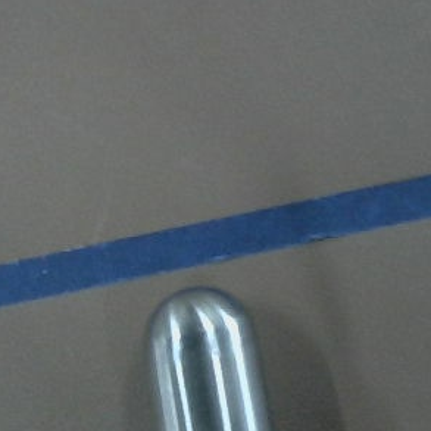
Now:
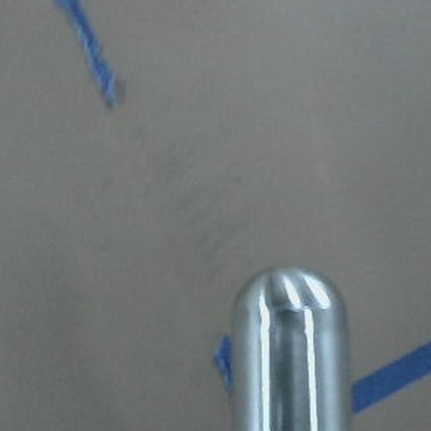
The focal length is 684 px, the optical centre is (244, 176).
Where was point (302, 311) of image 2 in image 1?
moved
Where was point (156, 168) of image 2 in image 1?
out of view
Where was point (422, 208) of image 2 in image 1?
out of view
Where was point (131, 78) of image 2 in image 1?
out of view
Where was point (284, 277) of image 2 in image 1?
moved
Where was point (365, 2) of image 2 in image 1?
out of view
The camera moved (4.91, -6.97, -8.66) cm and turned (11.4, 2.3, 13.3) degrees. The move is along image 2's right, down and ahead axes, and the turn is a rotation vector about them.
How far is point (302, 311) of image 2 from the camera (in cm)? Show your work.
In image 1: it moved, so can't triangulate
Depth ≈ 13.0 cm
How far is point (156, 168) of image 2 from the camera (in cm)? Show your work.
In image 1: out of view, so can't triangulate
Depth ≈ 27.4 cm
